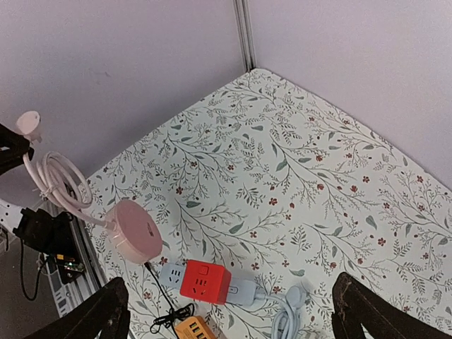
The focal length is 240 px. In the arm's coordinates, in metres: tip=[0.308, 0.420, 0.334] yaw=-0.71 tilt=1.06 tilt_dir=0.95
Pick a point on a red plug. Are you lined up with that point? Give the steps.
Red plug: pixel (206, 282)
Where the gripper would land if lowered vertically: (263, 310)
Offset right in the picture ≈ -0.077 m
Offset up in the picture ≈ 0.043 m
Picture right, in the arm's axes = (cos(yaw), sin(yaw)) = (cos(-0.71), sin(-0.71)) = (0.758, -0.652)
Picture up, in the arm's axes = (-sin(yaw), cos(yaw)) = (0.652, 0.758)
Move = offset right · picture right + offset up · picture up = -0.077 · (0.758, -0.652) + 0.043 · (0.652, 0.758) = (-0.030, 0.083) m
New position = tip + move = (0.308, 0.420) + (-0.030, 0.083) = (0.278, 0.503) m
Length of the move = √((-0.030)² + 0.083²) = 0.088 m
Lined up (within 0.02 m)? 0.088 ≥ 0.02, so no
